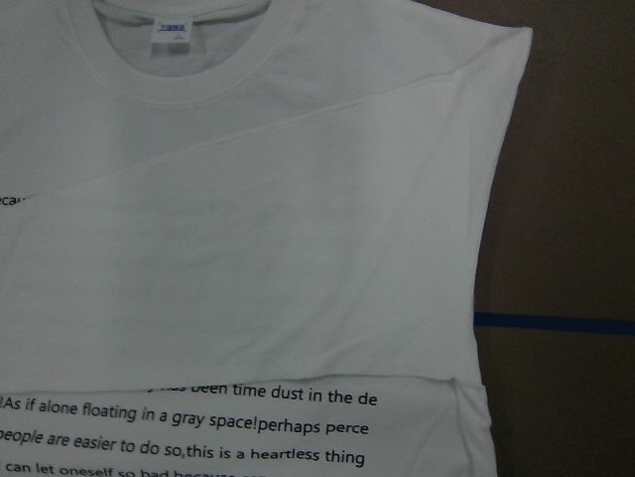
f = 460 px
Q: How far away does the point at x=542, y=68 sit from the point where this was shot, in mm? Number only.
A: 346
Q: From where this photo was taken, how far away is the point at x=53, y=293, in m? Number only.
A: 0.354
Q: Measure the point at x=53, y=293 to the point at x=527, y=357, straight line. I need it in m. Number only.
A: 0.361
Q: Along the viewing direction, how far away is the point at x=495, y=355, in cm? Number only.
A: 33.6
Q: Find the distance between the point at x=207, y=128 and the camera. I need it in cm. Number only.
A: 35.8
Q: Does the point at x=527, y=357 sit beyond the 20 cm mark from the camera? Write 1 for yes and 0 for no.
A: 1
